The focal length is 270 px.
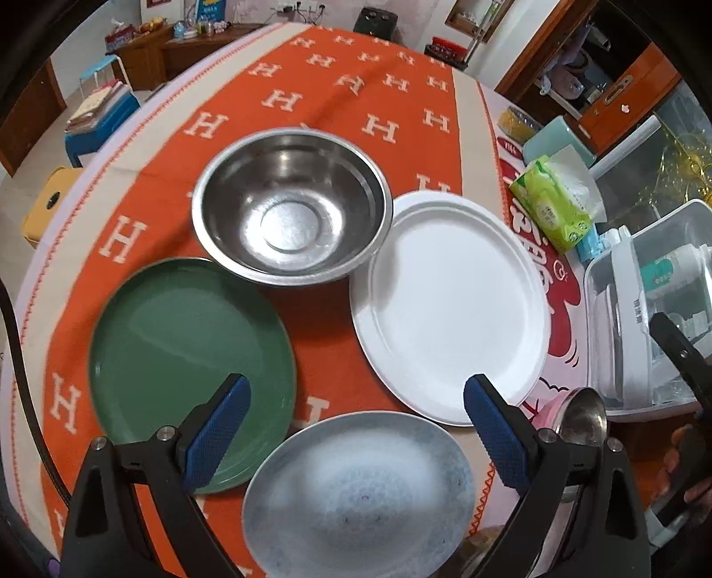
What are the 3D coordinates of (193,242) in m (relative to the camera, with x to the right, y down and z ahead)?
(-0.153, -0.057, 0.225)

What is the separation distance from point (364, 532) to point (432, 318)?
21.1 centimetres

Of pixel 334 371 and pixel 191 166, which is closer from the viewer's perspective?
pixel 334 371

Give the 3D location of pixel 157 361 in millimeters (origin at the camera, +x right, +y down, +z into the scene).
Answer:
(-166, 50, 184)

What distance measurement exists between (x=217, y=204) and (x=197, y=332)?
10.7 centimetres

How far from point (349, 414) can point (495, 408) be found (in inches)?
5.07

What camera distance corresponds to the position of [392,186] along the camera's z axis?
11.52 inches

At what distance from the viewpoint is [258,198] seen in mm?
232

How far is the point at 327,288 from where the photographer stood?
0.789 ft

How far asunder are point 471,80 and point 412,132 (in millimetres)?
420

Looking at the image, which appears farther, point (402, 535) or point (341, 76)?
point (341, 76)

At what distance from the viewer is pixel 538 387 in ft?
0.85

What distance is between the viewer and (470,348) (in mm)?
254

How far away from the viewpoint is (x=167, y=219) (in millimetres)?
225

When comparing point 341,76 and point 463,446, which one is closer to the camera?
point 463,446

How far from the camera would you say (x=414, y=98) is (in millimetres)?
377

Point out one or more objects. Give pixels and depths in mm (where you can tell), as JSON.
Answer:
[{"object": "large steel bowl", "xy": [291, 206], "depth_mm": 241}, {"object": "white plate", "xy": [449, 307], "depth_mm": 261}, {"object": "yellow stool", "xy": [49, 206]}, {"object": "pale patterned plate", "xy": [360, 493], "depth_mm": 186}, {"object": "green plate", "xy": [187, 355], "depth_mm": 192}, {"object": "blue stool", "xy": [111, 124]}]

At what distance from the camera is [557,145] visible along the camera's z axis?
0.30 metres
